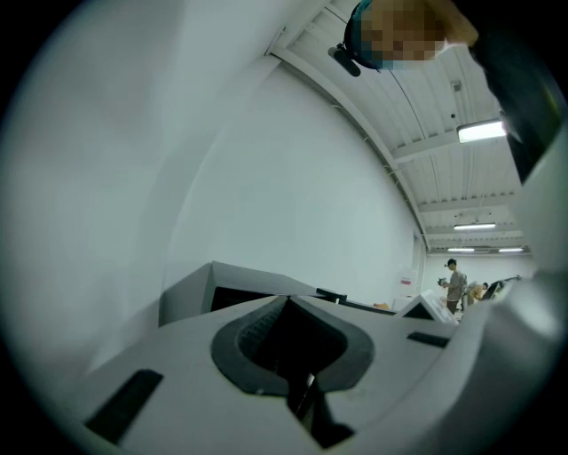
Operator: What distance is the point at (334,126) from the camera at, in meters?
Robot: 1.049 m
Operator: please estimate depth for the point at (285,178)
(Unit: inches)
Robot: 29.3 in
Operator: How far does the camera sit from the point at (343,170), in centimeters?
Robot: 104.1 cm
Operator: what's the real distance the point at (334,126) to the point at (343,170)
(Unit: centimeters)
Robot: 46.4 cm
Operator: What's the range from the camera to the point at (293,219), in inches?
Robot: 29.8 in
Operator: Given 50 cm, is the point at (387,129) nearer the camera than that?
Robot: no
